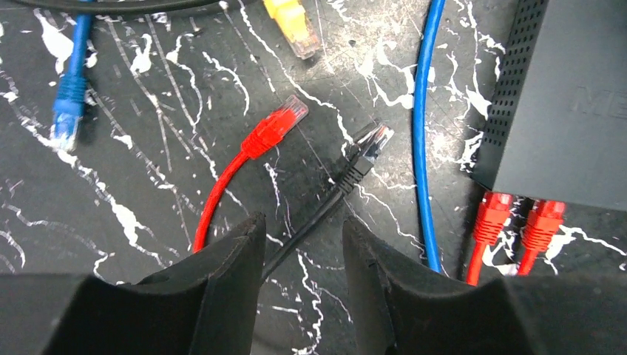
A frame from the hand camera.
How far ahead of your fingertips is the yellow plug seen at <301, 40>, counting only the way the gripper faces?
5.3 centimeters
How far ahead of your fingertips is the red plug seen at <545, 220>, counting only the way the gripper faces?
1.2 centimeters
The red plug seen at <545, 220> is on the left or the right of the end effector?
right
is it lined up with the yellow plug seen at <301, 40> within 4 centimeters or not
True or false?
false
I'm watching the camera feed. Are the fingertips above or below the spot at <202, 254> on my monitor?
above
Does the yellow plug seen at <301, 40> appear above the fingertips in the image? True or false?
true
